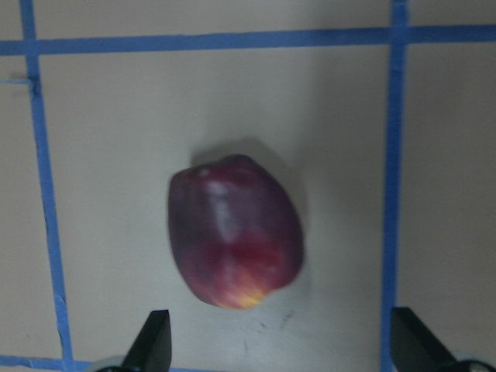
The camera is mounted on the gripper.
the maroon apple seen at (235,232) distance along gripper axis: 0.05 meters
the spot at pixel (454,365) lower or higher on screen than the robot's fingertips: lower
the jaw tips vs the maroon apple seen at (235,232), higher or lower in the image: lower
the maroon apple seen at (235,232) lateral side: left
